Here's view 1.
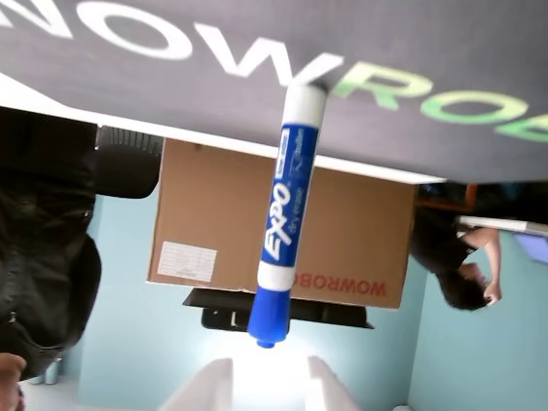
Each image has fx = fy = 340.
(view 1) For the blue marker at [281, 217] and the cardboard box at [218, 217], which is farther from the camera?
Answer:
the cardboard box
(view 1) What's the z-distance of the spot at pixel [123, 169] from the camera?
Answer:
163.2 centimetres
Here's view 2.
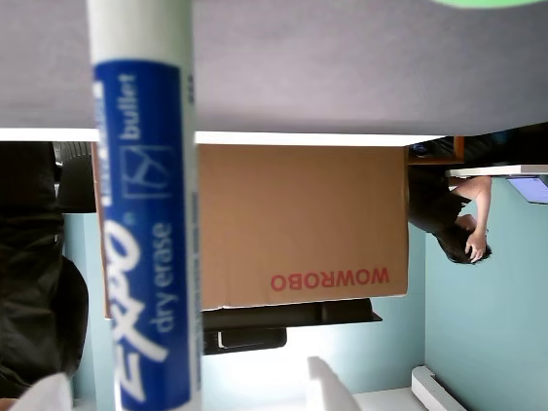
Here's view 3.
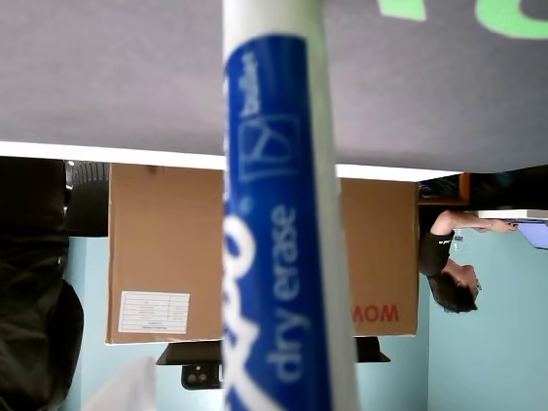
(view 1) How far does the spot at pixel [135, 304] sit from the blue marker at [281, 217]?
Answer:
297.9 centimetres
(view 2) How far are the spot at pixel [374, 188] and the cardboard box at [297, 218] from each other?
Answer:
11.2 centimetres
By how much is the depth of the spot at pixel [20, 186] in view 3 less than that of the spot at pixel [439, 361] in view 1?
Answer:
154.1 centimetres
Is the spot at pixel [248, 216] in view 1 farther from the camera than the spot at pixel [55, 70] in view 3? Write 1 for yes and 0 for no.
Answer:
1
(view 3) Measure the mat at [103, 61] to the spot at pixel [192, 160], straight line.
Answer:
16.7 centimetres
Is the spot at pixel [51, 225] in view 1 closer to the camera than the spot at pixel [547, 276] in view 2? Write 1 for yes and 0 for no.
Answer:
1
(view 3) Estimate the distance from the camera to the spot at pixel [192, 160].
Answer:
26.6 centimetres
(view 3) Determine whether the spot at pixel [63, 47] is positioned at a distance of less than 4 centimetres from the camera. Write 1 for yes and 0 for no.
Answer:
0
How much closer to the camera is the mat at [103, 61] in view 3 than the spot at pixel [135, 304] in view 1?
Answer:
268.7 centimetres
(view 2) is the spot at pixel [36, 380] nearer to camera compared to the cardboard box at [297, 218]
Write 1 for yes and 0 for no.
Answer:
0
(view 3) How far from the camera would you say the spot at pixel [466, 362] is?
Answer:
238.8 centimetres
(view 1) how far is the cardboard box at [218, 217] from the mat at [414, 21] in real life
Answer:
44.9 centimetres
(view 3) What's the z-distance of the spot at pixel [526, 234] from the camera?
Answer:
170.0 centimetres
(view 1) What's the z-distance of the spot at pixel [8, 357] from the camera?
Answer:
111.7 centimetres
